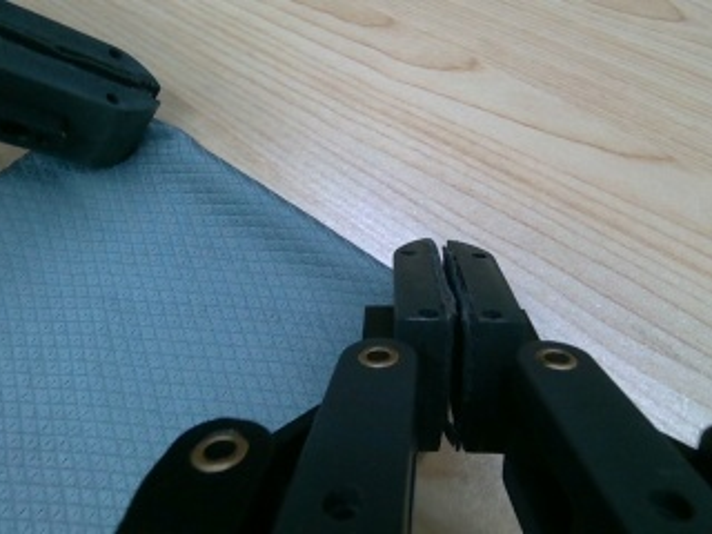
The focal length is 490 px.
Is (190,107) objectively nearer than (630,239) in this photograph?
No

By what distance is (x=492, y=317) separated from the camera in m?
0.07

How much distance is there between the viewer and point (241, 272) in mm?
121

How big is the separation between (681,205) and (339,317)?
0.10m

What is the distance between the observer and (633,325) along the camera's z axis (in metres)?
0.11

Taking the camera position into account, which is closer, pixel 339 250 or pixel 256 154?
pixel 339 250

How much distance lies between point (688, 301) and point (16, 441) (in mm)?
155

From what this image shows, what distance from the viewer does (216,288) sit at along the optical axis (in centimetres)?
12.0

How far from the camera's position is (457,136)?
13.8cm

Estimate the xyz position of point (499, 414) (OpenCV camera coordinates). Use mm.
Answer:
(22, 22, 72)

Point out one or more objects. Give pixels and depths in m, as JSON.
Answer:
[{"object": "cloth", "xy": [132, 334], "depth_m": 0.116}]

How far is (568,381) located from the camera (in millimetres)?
60

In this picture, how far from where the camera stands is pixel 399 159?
0.14 m

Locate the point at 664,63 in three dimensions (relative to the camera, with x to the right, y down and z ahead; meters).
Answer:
(0.100, -0.066, 0.147)

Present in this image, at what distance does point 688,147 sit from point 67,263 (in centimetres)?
17.0

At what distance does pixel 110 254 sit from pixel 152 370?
3.3 centimetres

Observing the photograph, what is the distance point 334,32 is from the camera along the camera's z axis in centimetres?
16.2

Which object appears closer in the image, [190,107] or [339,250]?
[339,250]
